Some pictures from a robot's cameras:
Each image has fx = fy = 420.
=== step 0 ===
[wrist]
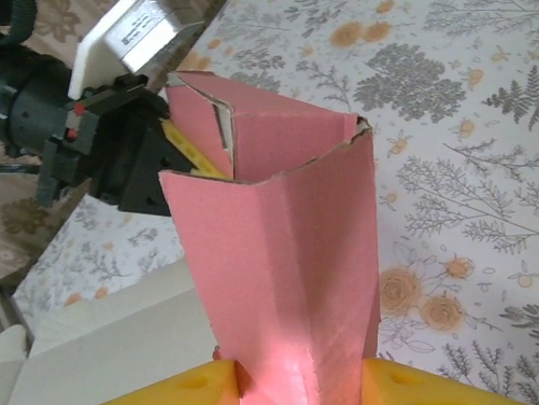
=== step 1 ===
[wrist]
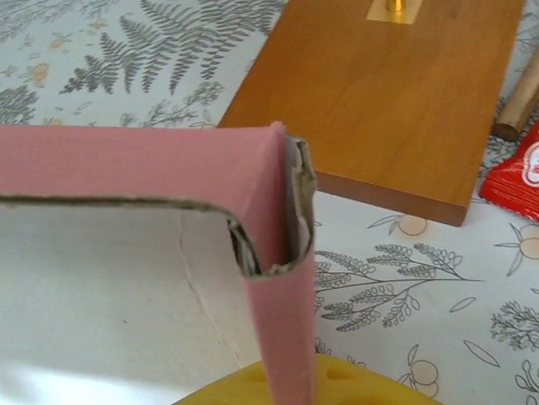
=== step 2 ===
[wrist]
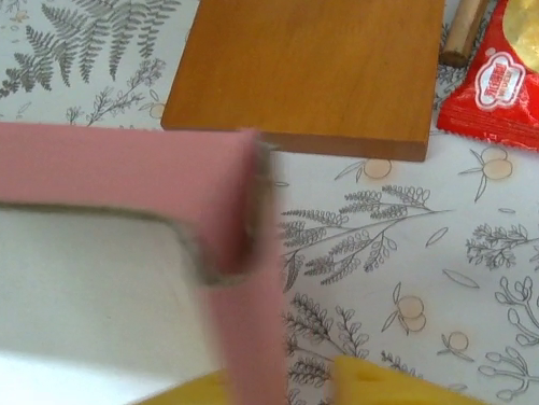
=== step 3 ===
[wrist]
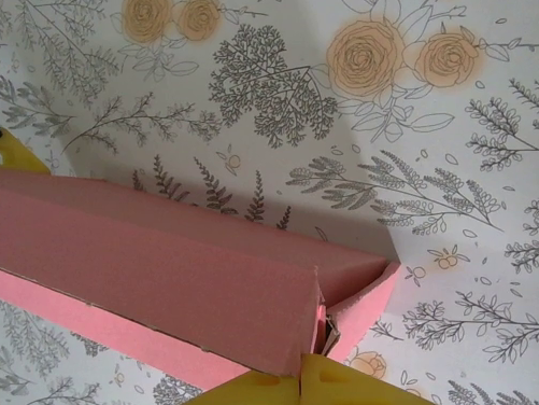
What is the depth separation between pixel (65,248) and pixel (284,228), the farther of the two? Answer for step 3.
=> 11.8 centimeters
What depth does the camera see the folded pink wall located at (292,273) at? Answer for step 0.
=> 6.5 centimeters
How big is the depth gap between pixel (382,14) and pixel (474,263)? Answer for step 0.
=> 17.9 centimeters
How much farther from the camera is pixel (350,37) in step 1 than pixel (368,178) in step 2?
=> 3.4 centimeters
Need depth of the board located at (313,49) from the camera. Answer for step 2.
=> 18.9 centimeters
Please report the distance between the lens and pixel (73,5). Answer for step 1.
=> 32.7 centimeters
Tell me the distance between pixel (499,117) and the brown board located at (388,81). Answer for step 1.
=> 5.1 centimeters
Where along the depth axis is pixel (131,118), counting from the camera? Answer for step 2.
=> 23.0 centimeters
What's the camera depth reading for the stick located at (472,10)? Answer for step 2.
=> 17.9 centimeters
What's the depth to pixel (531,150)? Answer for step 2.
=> 15.7 centimeters
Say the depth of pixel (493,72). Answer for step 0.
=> 38.7 centimeters
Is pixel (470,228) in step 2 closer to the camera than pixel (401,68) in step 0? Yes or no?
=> yes
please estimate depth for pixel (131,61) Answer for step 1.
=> 27.8 centimeters
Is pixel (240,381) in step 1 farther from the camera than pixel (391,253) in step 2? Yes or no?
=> no
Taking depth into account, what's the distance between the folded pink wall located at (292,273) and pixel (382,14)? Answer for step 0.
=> 51.1 centimeters
